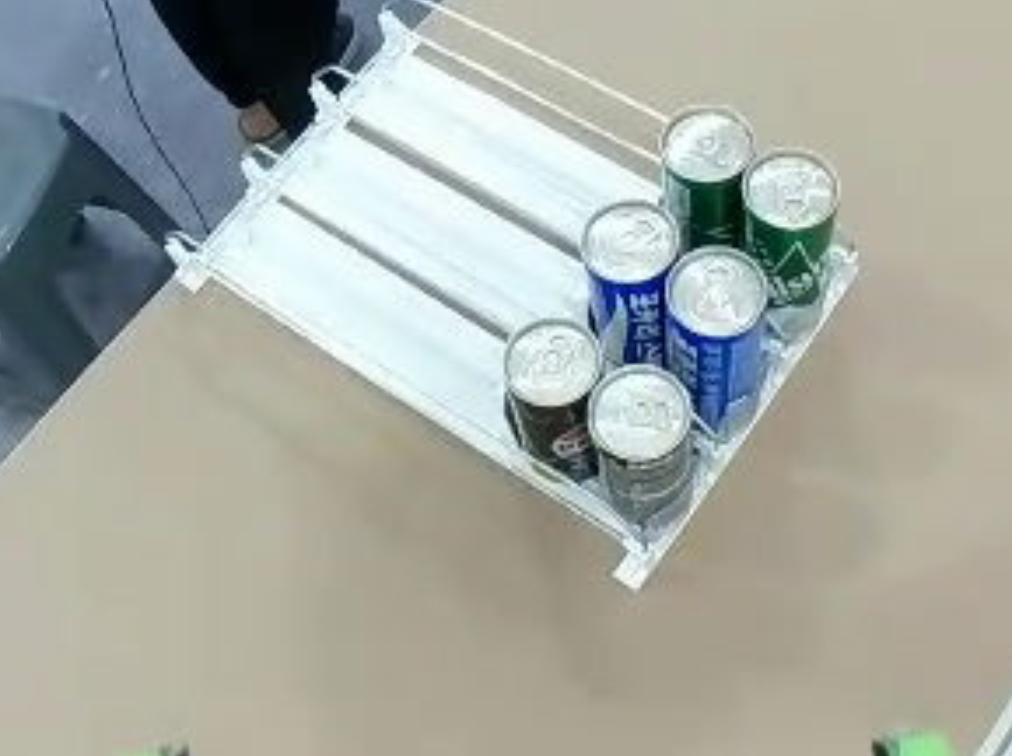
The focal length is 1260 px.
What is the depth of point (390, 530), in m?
0.74
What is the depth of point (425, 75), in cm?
87.7
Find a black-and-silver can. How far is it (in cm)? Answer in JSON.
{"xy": [639, 414], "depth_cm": 62.3}
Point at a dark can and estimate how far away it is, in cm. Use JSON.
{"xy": [551, 362], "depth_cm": 64.1}
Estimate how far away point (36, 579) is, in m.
0.75
